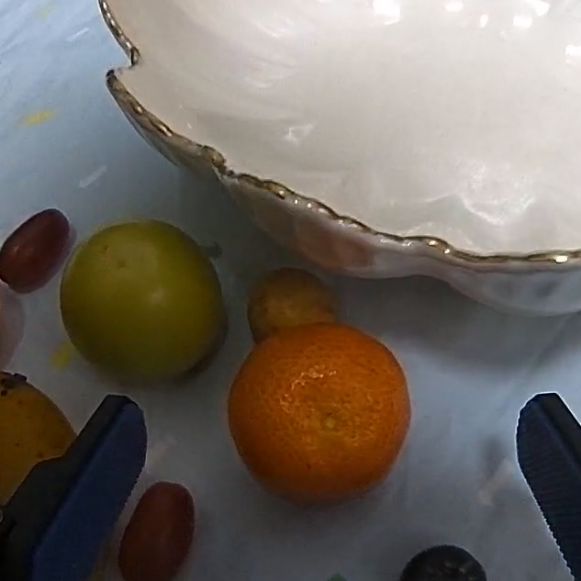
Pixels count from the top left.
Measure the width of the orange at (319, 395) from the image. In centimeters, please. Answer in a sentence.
To grasp the orange at (319, 395), the gripper must open about 4 centimeters.

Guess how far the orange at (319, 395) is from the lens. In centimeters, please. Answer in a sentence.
The estimated depth of the orange at (319, 395) from the camera is 12 centimeters.

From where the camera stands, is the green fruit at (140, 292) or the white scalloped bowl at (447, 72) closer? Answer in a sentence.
Of the green fruit at (140, 292) and the white scalloped bowl at (447, 72), the shallower in depth is the green fruit.

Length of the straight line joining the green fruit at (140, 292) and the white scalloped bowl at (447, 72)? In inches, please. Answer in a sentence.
Between the green fruit at (140, 292) and the white scalloped bowl at (447, 72), the distance is 7 inches.

